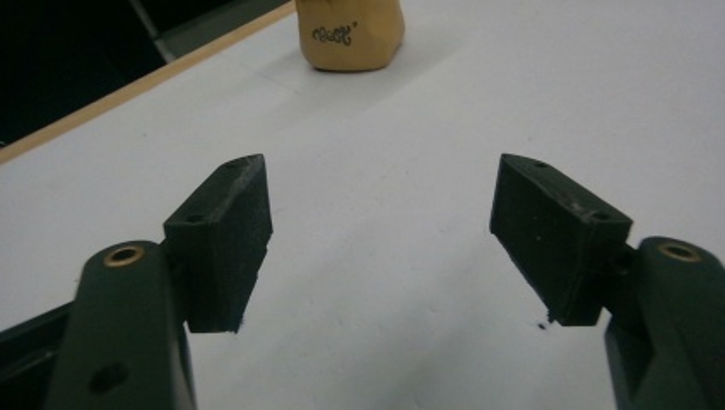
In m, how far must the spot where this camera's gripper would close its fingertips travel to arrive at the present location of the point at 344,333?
0.07

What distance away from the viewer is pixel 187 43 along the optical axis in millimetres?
1523

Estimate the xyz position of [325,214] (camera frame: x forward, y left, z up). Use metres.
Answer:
(0.200, 0.020, -0.005)

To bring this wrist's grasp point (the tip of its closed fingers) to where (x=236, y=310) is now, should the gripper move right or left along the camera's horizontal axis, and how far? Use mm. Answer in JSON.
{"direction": "left", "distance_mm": 34}

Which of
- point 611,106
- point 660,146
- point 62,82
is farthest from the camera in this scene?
point 62,82

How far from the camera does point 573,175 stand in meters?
0.18

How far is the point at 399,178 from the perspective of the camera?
20.6cm

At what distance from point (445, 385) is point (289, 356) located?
62mm

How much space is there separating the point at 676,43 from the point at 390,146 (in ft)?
0.64

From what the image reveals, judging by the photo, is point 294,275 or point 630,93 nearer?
point 294,275

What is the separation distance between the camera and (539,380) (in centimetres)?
12.7

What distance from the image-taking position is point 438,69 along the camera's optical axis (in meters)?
0.28

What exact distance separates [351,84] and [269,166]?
98mm

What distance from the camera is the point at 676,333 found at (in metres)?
0.06

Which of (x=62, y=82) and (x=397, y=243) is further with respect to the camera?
(x=62, y=82)

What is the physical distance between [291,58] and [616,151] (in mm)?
269

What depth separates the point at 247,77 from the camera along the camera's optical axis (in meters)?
0.33

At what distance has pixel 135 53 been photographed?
139.6 centimetres

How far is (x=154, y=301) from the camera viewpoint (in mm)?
61

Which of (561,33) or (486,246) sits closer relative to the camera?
(486,246)

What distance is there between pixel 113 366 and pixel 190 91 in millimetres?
337

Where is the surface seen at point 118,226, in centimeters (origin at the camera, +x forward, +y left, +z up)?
(22.8, 15.1, -1.3)

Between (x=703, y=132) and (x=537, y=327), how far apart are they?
5.52 inches

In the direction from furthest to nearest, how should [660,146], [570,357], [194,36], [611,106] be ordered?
[194,36] > [611,106] > [660,146] > [570,357]

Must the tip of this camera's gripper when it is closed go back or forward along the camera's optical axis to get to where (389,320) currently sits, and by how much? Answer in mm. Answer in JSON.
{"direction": "forward", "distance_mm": 45}

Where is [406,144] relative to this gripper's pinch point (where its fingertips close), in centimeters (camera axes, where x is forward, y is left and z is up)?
(11.7, -2.1, 3.2)

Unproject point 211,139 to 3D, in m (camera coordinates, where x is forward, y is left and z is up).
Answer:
(0.275, 0.113, 0.049)
